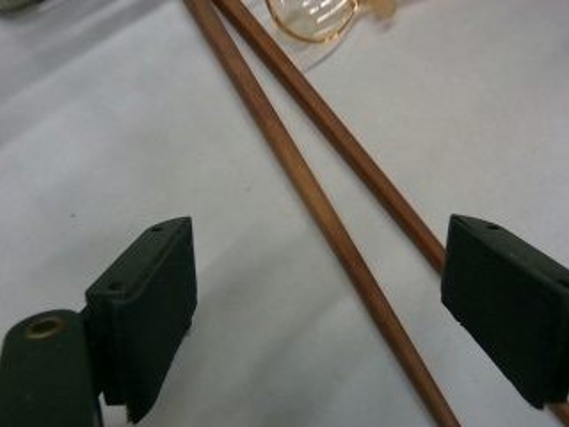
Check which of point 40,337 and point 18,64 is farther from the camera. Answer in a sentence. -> The more distant is point 18,64.
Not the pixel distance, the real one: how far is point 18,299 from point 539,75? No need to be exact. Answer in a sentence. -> That's roughly 21 centimeters.
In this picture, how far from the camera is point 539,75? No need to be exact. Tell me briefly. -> Maybe 16 centimeters.
